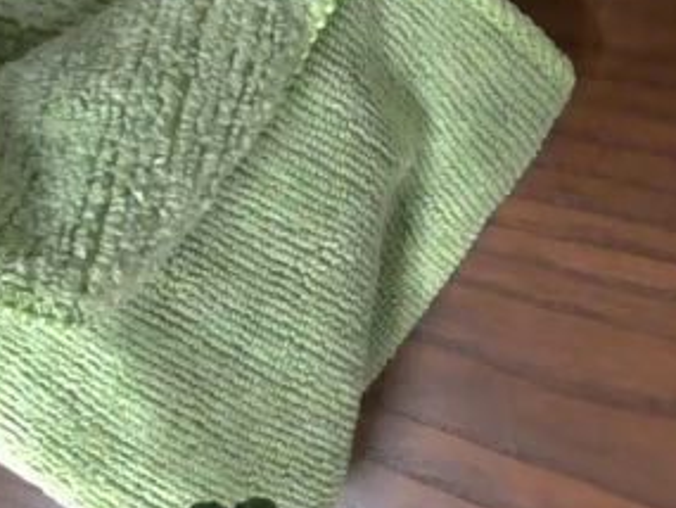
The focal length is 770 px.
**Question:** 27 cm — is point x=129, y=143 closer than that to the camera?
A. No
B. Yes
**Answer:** B.

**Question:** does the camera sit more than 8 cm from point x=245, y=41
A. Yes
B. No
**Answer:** A.

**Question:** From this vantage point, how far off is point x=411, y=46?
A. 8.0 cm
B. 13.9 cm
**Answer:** B.

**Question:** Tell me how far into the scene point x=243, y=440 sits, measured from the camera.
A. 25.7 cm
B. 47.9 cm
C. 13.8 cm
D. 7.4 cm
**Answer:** C.

